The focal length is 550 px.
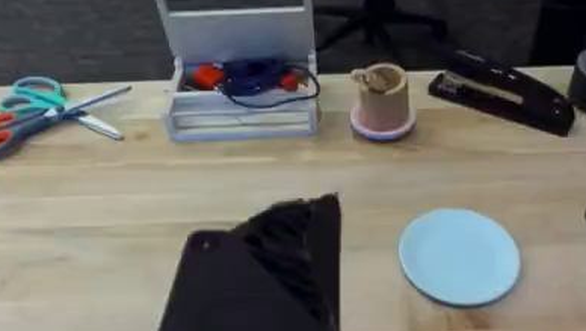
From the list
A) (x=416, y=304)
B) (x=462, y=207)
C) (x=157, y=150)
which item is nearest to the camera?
(x=416, y=304)

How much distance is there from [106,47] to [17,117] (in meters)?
2.043

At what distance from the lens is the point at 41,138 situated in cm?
72.5

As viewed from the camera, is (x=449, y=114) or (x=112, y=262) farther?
(x=449, y=114)

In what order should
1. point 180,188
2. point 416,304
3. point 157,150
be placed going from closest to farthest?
point 416,304
point 180,188
point 157,150

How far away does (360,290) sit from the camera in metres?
0.511

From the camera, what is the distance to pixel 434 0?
2.742 meters

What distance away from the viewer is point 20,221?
0.620 metres

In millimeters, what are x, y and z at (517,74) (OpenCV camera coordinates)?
(273, -110, 649)

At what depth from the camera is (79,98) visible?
2.554ft

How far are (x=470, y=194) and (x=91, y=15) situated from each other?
8.955 feet

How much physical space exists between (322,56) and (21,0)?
5.816 feet

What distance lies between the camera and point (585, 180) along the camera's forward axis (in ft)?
1.915

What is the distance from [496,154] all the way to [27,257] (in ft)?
1.701

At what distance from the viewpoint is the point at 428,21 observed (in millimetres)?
2445

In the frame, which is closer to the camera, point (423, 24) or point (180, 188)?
point (180, 188)

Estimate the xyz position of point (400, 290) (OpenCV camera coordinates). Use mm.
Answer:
(101, 117, 506)

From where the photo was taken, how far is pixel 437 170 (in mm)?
618

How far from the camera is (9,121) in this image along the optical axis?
2.411ft

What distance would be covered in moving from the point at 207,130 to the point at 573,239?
0.435 meters

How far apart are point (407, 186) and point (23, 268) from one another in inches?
15.88

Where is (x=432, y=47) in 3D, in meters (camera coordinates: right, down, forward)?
(0.624, -0.525, 2.410)

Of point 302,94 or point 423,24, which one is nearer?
point 302,94
